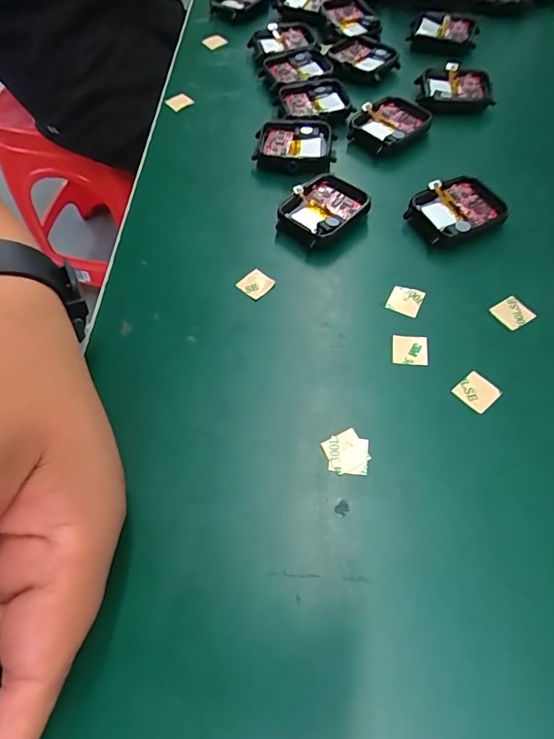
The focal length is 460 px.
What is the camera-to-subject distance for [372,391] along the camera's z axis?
0.20 meters

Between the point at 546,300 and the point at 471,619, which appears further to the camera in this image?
the point at 546,300

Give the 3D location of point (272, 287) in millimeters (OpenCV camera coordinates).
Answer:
(-2, -41, 232)

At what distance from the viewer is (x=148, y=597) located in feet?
0.52

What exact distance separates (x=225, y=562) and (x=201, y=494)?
0.03 m

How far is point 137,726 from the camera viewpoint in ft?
0.46

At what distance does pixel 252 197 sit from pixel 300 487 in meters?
0.18

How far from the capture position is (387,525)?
16.9 centimetres

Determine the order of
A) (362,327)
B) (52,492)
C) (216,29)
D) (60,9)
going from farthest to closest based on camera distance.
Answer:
1. (60,9)
2. (216,29)
3. (362,327)
4. (52,492)

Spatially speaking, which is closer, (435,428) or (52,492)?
(52,492)

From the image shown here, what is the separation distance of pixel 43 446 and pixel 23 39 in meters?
0.76

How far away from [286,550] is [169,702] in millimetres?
60

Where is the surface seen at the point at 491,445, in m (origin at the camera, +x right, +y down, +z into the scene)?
(0.086, 0.031, 0.183)

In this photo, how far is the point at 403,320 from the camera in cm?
21.9

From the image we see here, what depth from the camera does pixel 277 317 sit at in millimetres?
223

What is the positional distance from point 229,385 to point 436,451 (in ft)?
0.30

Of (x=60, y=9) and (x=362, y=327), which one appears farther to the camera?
(x=60, y=9)

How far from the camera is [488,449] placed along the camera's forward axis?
0.18 m

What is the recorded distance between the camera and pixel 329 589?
0.520ft

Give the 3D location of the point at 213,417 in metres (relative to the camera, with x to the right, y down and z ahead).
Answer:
(-0.027, 0.021, 0.195)

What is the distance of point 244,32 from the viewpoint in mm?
361

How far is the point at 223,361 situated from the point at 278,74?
229 millimetres

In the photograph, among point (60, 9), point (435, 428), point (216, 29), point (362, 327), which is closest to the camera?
point (435, 428)
